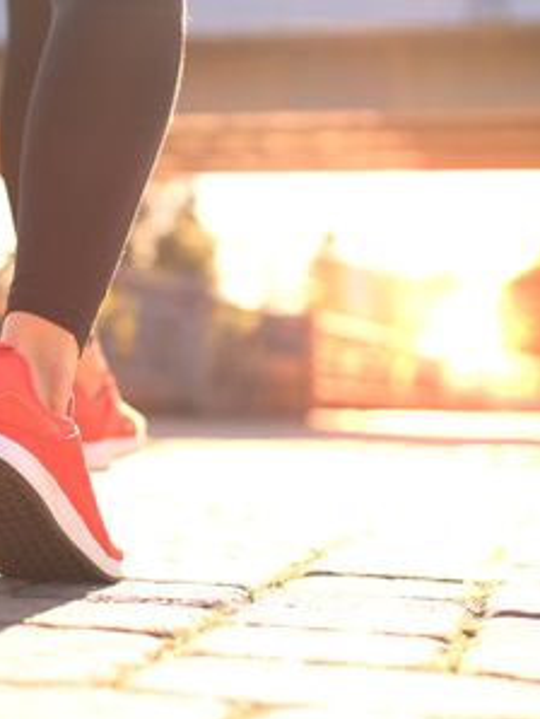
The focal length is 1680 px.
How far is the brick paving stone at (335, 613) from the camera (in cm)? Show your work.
Opposite edges: (245, 608), (460, 622)
Physical size ≈ 29.9 cm
Size in pixels = √((460 − 245)² + (622 − 608)²) = 215 px
Distance from the camera = focal length × physical size ÷ size in pixels = 1680 × 29.9 ÷ 215 = 233.6 cm
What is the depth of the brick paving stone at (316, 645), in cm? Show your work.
Opposite edges: (192, 639), (444, 652)
Physical size ≈ 30.4 cm
Size in pixels = √((444 − 192)² + (652 − 639)²) = 252 px
Distance from the camera = focal length × physical size ÷ size in pixels = 1680 × 30.4 ÷ 252 = 202.7 cm
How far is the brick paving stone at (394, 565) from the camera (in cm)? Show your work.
Opposite edges: (315, 562), (502, 572)
Physical size ≈ 33.1 cm
Size in pixels = √((502 − 315)² + (572 − 562)²) = 187 px
Distance from the camera = focal length × physical size ÷ size in pixels = 1680 × 33.1 ÷ 187 = 297.4 cm
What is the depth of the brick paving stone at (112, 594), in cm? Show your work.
Opposite edges: (6, 586), (247, 596)
Physical size ≈ 35.7 cm
Size in pixels = √((247 − 6)² + (596 − 586)²) = 241 px
Distance from the camera = focal length × physical size ÷ size in pixels = 1680 × 35.7 ÷ 241 = 248.9 cm
